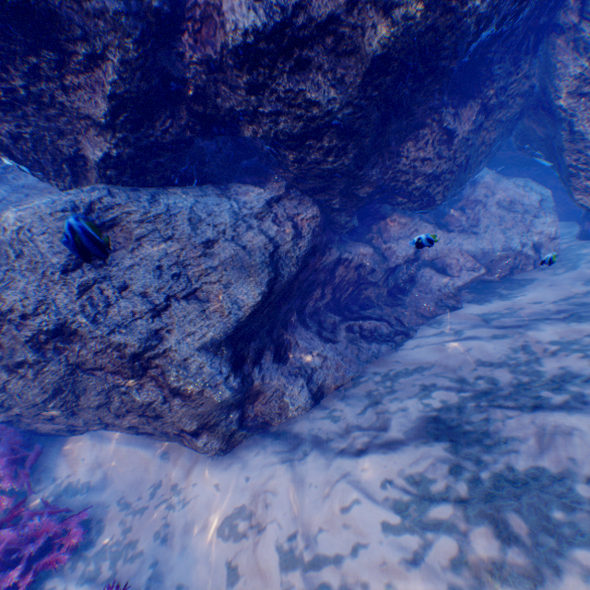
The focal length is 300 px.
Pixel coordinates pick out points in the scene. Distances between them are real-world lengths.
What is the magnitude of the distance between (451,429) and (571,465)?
0.92 meters

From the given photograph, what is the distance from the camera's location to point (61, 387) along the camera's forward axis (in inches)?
145

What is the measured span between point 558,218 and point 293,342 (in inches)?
334

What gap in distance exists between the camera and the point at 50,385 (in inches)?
143

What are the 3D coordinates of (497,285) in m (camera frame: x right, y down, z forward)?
(4.17, -0.20, 6.07)

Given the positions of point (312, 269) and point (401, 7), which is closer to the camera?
point (401, 7)

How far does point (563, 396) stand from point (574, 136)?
4110 mm

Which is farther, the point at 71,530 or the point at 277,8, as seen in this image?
the point at 71,530

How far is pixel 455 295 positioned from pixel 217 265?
185 inches

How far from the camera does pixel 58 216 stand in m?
3.27

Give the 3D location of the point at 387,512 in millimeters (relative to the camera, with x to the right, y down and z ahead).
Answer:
(815, 1910, 2596)

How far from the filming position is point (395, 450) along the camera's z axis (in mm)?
3090

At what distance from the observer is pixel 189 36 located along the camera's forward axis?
2863 mm

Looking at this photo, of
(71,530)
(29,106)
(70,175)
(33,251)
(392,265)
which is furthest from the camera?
(392,265)

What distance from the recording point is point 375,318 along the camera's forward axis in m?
5.79

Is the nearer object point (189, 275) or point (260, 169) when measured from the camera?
point (189, 275)

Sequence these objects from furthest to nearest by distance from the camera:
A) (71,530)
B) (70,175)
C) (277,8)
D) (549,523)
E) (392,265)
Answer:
(392,265) → (71,530) → (70,175) → (277,8) → (549,523)

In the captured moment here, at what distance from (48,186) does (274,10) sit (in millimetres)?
4530

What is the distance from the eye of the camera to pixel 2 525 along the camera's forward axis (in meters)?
4.28

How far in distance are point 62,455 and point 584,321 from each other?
810 centimetres

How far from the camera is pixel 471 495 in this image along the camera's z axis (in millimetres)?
2418

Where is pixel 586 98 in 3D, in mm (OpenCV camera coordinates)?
(4215, -2843, 4262)

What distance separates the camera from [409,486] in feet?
8.88
